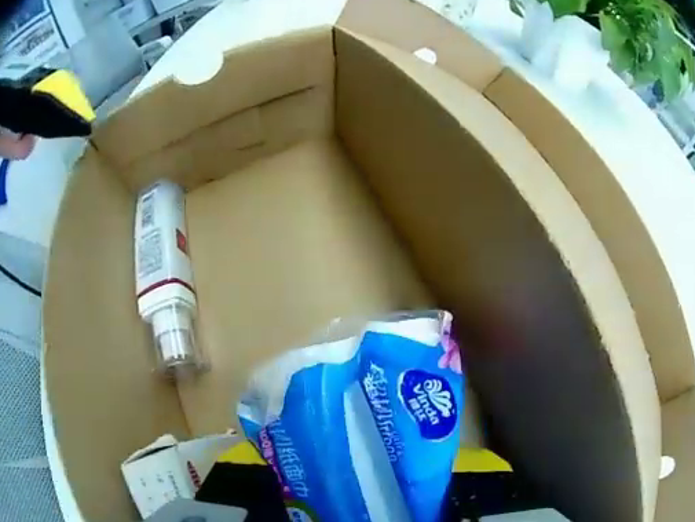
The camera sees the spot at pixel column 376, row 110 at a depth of 12.9 cm.
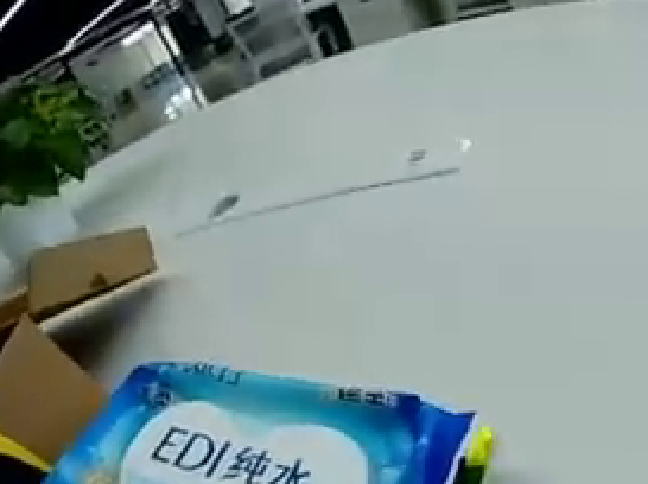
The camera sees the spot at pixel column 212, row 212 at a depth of 52.6 cm.
